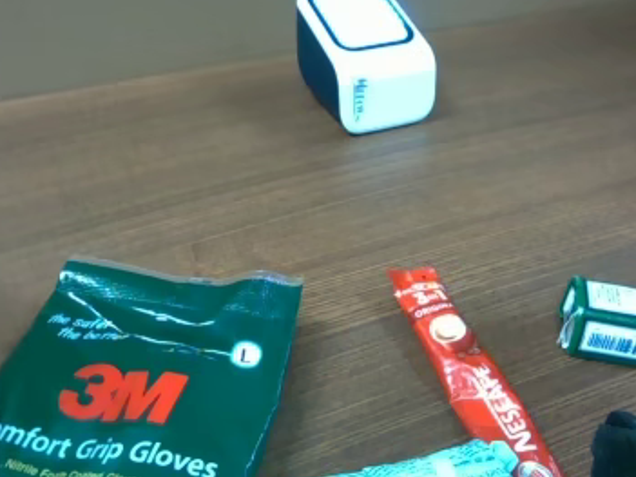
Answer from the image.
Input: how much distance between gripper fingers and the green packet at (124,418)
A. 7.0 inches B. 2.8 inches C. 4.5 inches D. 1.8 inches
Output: A
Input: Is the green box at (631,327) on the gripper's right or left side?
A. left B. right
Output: B
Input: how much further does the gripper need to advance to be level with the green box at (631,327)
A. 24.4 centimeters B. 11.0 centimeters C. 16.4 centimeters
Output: C
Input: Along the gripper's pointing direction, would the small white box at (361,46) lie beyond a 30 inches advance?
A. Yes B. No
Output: B
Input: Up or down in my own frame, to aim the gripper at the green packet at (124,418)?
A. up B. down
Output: B
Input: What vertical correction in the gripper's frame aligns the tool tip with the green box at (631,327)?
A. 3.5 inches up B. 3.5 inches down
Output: B
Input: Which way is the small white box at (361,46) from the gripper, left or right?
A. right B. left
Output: A
